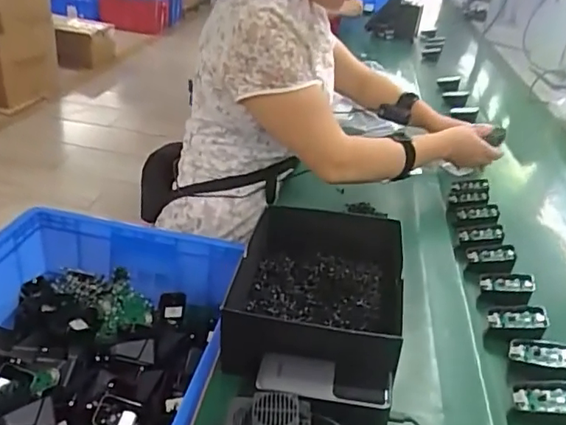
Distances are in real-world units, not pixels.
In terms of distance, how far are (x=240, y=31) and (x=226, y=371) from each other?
1.832 ft

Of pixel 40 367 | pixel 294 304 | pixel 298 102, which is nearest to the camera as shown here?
pixel 294 304

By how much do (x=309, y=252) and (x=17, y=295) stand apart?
18.86 inches

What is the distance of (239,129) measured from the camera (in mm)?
978

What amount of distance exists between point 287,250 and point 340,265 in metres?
0.077

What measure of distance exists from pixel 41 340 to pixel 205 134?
0.448 m

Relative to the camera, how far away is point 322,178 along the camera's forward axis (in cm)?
99.2

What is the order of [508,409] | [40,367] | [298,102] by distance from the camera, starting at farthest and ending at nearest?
[298,102]
[40,367]
[508,409]

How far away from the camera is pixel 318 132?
36.59 inches

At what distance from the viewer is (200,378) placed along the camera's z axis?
0.638 meters

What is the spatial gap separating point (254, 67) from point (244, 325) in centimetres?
46.3

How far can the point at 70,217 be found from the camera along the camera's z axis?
0.938 metres

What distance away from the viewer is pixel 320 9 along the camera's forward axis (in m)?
1.161

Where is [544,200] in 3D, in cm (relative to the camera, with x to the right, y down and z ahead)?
(70.5, -3.3, 148.6)

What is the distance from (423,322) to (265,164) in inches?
18.65

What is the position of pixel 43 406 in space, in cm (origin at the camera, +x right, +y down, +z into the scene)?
(-28.4, 23.0, 65.7)

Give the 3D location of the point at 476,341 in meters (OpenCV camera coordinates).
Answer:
(0.249, 0.166, 0.704)

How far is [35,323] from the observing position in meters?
0.817

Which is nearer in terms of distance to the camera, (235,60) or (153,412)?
(153,412)

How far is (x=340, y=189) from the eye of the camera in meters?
1.000

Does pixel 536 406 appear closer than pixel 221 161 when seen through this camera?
Yes

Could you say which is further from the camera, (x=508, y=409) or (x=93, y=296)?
(x=93, y=296)

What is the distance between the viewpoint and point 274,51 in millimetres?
869
